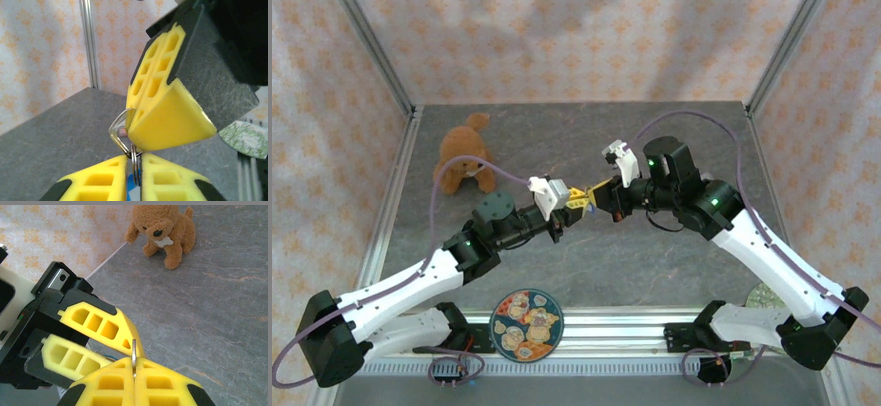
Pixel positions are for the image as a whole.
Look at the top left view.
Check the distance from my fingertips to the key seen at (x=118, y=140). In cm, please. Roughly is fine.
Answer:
It's 2 cm.
